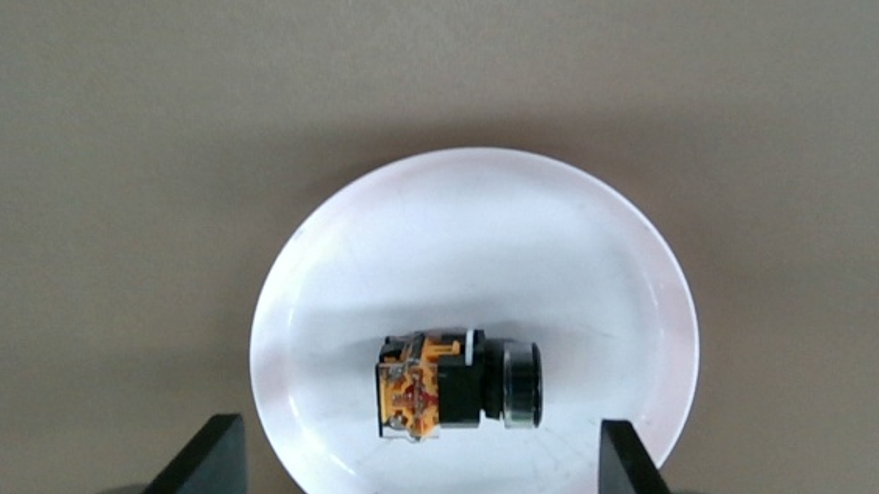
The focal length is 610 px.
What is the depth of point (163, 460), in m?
0.275
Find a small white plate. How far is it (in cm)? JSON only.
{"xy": [506, 243], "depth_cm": 25.6}
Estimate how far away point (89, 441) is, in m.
0.271
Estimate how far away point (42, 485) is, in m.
0.275
